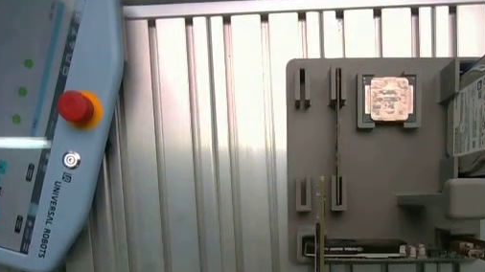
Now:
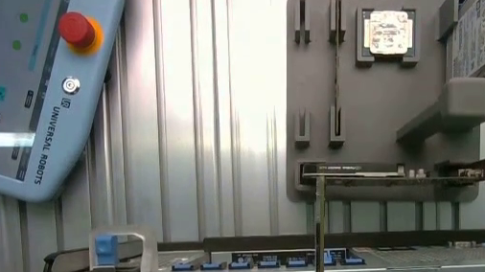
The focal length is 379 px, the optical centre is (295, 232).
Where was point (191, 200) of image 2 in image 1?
[194, 265]
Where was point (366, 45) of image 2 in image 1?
[367, 111]
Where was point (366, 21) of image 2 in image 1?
[367, 87]
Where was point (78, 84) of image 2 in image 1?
[78, 159]
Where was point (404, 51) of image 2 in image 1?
[405, 117]
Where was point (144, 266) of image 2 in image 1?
out of view
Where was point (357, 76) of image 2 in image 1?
[357, 140]
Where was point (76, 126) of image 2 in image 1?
[77, 200]
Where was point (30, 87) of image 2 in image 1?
[30, 160]
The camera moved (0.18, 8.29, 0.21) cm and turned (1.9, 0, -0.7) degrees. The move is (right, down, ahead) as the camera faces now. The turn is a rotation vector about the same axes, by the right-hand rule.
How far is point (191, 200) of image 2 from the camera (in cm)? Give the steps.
Same point in image 1: (194, 265)
Lens distortion: small
Without the rotation = (194, 265) rotated by (-1.9, 0, 0.7) degrees = (193, 276)
Disparity in y = 276 - 200 = 76 px
Pixels from centre = 276 - 232 = 44 px
Depth = (focal length · move down - pixels from centre · move ahead) / disparity = (379 · 8.29 - 44 · 0.21) / 76 = (3141.91 - 9.24) / 76 = 3132.67 / 76 = 41.2 cm
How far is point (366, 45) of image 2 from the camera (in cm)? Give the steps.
Same point in image 1: (367, 111)
Lens distortion: small
Without the rotation = (367, 111) rotated by (-1.9, 0, 0.7) degrees = (368, 126)
Disparity in y = 126 - 45 = 81 px
Pixels from centre = 126 - 232 = -106 px
Depth = (focal length · move down - pixels from centre · move ahead) / disparity = (379 · 8.29 - (-106) · 0.21) / 81 = (3141.91 - (-22.26)) / 81 = 3164.17 / 81 = 39.1 cm
